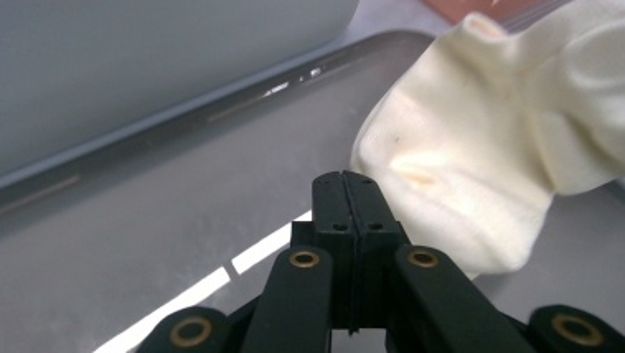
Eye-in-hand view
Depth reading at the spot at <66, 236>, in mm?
Depth: 125mm.
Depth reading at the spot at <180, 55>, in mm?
Depth: 137mm.
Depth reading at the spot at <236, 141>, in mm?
Depth: 156mm.
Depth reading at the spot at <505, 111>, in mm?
Depth: 140mm.
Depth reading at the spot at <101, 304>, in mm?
Depth: 115mm.
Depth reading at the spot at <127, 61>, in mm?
Depth: 124mm.
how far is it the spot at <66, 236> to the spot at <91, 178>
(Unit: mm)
The distance is about 24mm.
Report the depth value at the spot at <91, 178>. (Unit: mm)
137mm from the camera.
